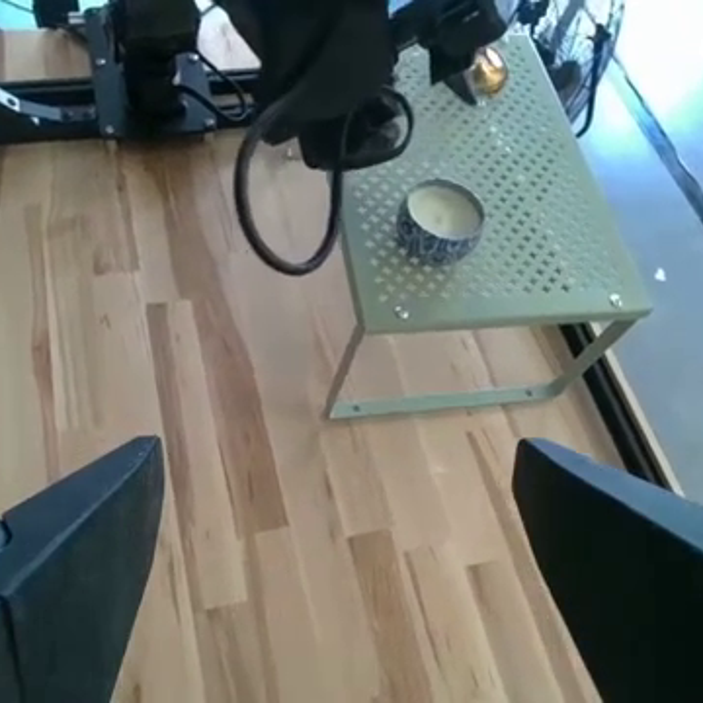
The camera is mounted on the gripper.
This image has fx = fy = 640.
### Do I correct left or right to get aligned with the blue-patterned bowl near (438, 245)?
Right.

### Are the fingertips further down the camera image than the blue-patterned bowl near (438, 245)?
Yes.

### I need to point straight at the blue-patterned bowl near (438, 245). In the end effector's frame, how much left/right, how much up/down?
95 mm right, 32 mm down.

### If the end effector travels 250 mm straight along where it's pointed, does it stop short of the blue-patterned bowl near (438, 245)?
Yes.

